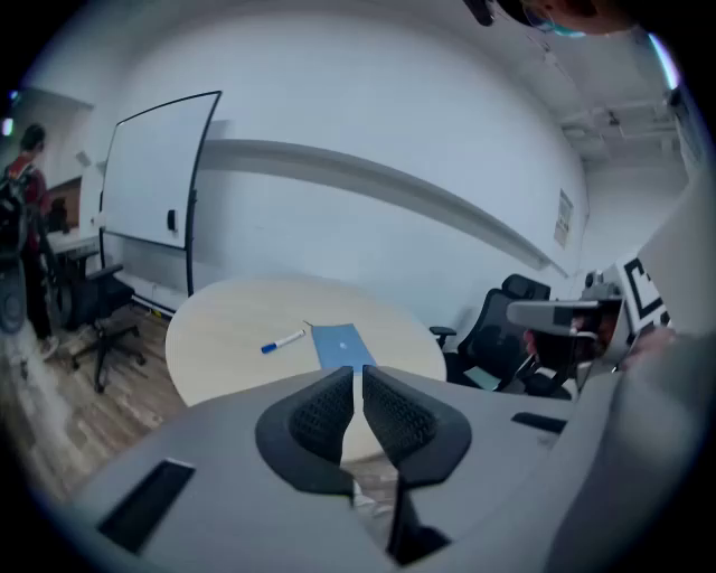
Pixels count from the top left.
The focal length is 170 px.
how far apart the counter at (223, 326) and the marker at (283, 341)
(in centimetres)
My estimate is 21.8 cm.
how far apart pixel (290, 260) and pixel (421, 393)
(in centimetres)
My estimate is 118.2 cm.
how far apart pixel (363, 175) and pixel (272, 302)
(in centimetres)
My estimate is 96.5 cm.
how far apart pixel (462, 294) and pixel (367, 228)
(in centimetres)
My estimate is 105.4 cm.
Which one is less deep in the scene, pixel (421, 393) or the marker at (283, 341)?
The nearer one is pixel (421, 393).
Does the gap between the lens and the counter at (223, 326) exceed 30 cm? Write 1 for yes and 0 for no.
1
